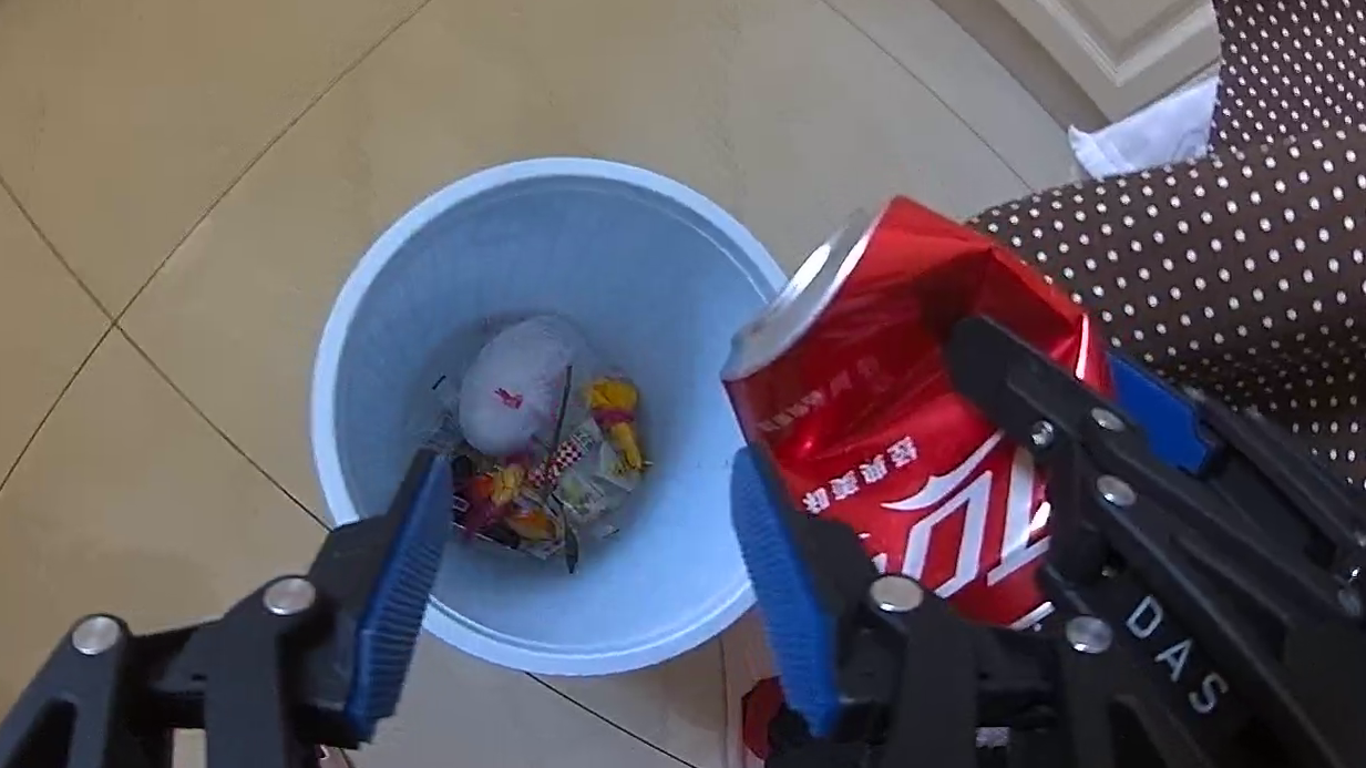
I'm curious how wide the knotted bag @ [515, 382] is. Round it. roughly 0.08 m
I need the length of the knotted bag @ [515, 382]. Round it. roughly 0.12 m
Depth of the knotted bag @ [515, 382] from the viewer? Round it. roughly 0.49 m
